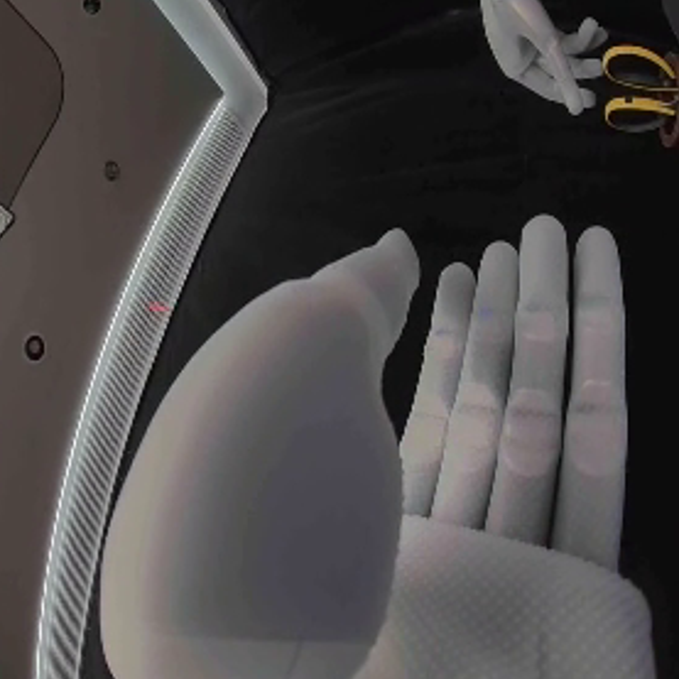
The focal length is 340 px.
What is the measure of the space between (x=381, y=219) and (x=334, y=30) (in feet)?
2.88

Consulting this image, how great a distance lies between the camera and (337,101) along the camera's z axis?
121.3 centimetres

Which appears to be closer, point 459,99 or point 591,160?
point 591,160

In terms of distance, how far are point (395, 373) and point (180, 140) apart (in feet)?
3.73

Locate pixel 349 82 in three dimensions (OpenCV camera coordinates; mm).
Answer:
(31, -852, 1230)

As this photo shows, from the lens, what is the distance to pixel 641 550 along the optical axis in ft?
1.16

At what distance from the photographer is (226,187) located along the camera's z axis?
1.38 metres

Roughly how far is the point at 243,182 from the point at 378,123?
2.003ft

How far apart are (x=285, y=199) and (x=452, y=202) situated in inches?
23.65

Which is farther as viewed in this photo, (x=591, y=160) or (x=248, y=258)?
(x=248, y=258)

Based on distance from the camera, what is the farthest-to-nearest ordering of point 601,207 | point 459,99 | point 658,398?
point 459,99, point 601,207, point 658,398

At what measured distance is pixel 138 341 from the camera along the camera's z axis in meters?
1.12

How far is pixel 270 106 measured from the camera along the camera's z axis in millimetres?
1488

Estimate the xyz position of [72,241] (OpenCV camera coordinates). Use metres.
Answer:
(-0.886, -0.263, 0.891)

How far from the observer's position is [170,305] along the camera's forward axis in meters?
1.22

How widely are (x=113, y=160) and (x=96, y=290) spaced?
14.56 inches

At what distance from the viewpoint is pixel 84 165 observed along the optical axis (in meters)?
0.89

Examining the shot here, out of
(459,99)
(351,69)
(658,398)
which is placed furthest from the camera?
(351,69)

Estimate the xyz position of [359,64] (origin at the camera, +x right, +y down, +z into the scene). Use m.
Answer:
(0.071, -0.921, 1.222)

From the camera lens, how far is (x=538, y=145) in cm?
70.3

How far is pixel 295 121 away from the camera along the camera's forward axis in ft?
4.32

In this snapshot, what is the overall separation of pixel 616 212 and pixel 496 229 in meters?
0.28

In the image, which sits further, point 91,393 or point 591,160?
point 91,393
